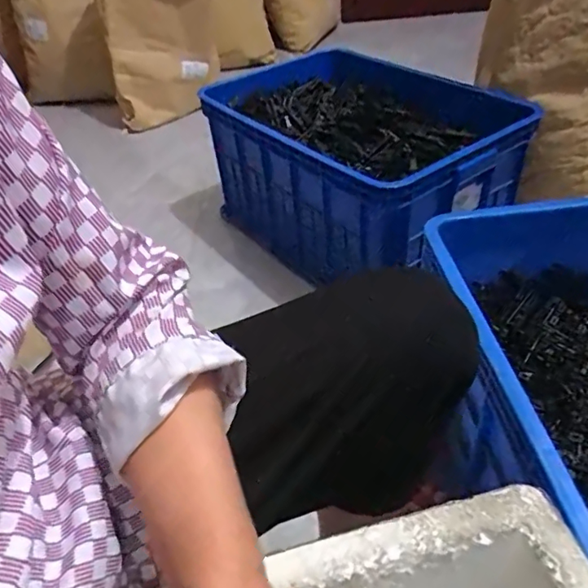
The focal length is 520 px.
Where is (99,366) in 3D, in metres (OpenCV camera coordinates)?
(-0.118, 0.044, 0.313)

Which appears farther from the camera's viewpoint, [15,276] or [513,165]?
[513,165]

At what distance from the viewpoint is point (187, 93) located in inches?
64.89

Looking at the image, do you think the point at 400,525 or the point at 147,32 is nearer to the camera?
the point at 400,525

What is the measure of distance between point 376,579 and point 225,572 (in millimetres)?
144

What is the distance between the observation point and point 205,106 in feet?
3.607

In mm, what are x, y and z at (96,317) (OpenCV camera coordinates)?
(-117, 14, 305)

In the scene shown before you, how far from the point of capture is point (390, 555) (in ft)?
1.073

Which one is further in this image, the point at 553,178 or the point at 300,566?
the point at 553,178

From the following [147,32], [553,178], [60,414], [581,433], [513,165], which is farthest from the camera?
[147,32]

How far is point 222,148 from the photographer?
1.116m

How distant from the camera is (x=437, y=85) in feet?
3.387

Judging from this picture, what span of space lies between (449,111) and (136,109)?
1029 mm

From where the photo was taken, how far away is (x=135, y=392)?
11.35 inches

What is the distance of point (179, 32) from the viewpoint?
155.9 cm

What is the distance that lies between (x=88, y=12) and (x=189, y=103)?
370mm

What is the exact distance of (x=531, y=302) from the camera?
0.725 m

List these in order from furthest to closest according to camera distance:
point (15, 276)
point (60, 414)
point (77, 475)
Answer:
point (60, 414) → point (77, 475) → point (15, 276)

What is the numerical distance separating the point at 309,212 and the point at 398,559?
672 mm

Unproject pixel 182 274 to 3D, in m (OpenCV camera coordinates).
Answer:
(-0.077, -0.014, 0.354)

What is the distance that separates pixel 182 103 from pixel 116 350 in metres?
1.534

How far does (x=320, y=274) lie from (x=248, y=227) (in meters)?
0.281

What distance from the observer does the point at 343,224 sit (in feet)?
2.808
